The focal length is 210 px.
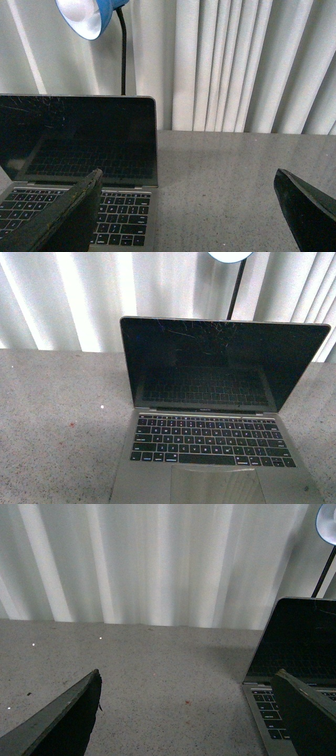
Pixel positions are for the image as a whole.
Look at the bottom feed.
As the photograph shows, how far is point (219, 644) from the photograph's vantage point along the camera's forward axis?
569 millimetres

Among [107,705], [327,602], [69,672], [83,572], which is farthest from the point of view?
[83,572]

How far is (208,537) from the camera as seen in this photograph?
51.2cm

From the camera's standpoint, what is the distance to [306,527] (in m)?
0.507

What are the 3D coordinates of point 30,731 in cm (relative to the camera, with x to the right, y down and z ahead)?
(-4.1, 2.9, 6.2)

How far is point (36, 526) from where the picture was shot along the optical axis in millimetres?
508

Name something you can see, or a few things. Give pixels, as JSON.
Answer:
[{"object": "laptop", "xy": [294, 656]}]

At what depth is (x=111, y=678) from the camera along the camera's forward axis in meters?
0.447

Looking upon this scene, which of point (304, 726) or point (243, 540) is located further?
point (243, 540)

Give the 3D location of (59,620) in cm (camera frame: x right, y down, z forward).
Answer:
(-34.5, -4.1, 66.2)

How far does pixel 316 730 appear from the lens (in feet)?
0.242

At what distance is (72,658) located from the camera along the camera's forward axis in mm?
504

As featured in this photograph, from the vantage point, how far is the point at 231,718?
373 mm

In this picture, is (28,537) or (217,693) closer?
(217,693)

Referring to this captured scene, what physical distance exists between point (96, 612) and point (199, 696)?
434 millimetres

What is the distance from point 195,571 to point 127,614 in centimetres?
24.4

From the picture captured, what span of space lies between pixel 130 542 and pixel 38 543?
23.4cm

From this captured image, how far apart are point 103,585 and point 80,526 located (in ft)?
0.505
